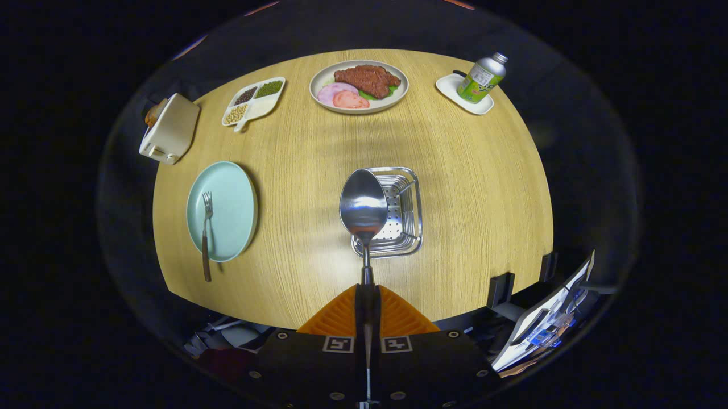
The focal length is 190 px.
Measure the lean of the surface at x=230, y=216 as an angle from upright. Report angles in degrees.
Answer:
89
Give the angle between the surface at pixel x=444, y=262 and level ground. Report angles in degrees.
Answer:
0
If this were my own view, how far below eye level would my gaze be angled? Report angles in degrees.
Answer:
82
